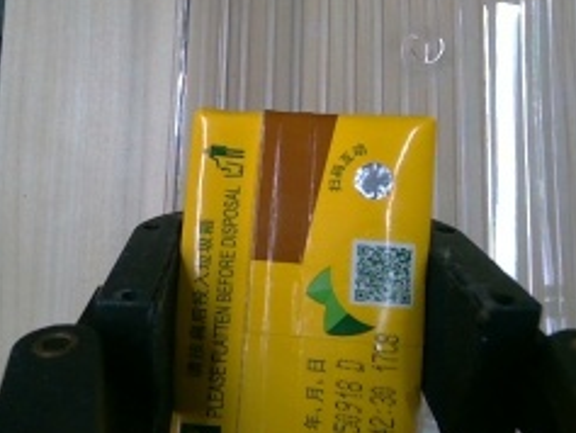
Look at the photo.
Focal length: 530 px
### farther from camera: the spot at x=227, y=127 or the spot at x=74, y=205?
spot at x=74, y=205

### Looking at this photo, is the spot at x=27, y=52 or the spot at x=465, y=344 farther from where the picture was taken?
spot at x=27, y=52

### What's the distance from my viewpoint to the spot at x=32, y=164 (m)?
0.197

